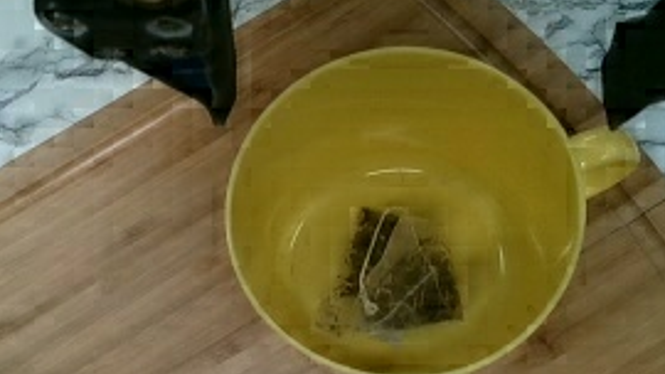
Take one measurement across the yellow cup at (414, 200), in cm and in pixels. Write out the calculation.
True size ≈ 12.0 cm
Endpoints: (326, 366), (486, 66)
Size in pixels = √((486 - 326)² + (366 - 66)²) = 340 px
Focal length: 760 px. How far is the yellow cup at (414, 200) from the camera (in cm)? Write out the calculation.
Distance = focal length × true size / size in pixels = 760 × 12.0 / 340 = 26.8 cm
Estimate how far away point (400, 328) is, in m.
0.286
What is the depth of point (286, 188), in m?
0.287
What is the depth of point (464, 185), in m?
0.295
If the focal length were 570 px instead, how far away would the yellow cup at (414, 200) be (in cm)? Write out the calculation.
Distance = focal length × true size / size in pixels = 570 × 12.0 / 340 = 20.1 cm
